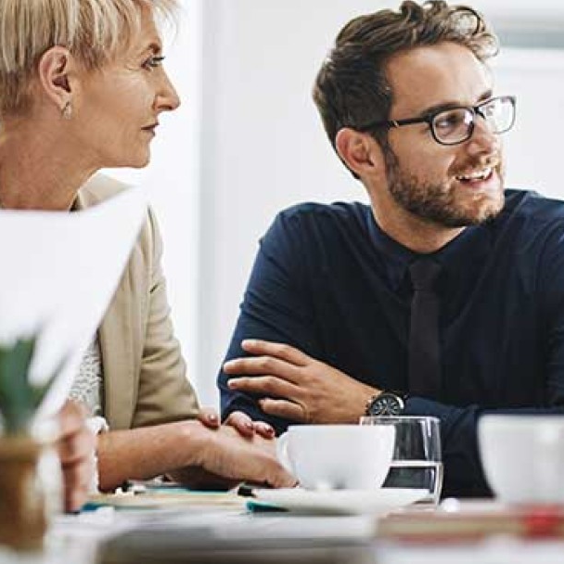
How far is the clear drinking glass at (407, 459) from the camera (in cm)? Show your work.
Edge pixels: (426, 416), (426, 501)
True size: about 7.0 cm
Apparent size = 501 - 416 = 85 px
Focal length: about 2160 px
Distance from the camera = focal length * true size / apparent size = 2160 * 7.0 / 85 = 177.9 cm
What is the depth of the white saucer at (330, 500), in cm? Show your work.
Edge pixels: (253, 501), (426, 501)
True size: about 13.3 cm
Apparent size = 426 - 253 = 173 px
Distance from the camera = focal length * true size / apparent size = 2160 * 13.3 / 173 = 166.1 cm
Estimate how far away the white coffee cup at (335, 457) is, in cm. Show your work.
Edge pixels: (279, 457), (393, 456)
True size: about 9.0 cm
Apparent size = sqrt((393 - 279)^2 + (457 - 456)^2) = 114 px
Distance from the camera = focal length * true size / apparent size = 2160 * 9.0 / 114 = 170.5 cm
